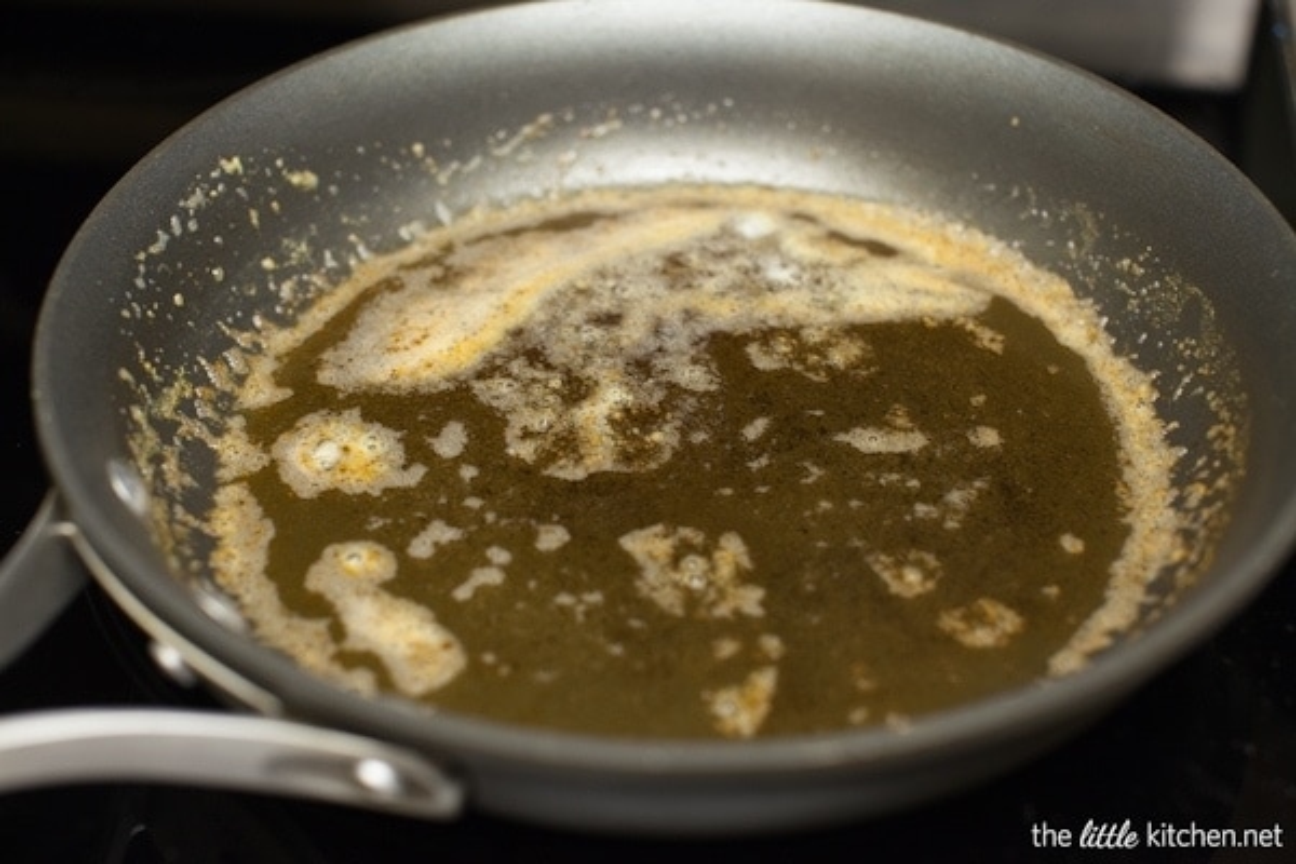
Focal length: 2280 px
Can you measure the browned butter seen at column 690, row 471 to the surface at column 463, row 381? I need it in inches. 2.3 inches
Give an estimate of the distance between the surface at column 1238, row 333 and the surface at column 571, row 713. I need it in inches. 6.5 inches
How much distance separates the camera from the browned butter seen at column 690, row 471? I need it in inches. 18.5 inches
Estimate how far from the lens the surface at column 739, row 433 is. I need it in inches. 19.0 inches
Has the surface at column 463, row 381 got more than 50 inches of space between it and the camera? No
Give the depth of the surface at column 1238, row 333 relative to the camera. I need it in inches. 18.6 inches
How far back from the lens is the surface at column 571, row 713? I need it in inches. 16.3 inches
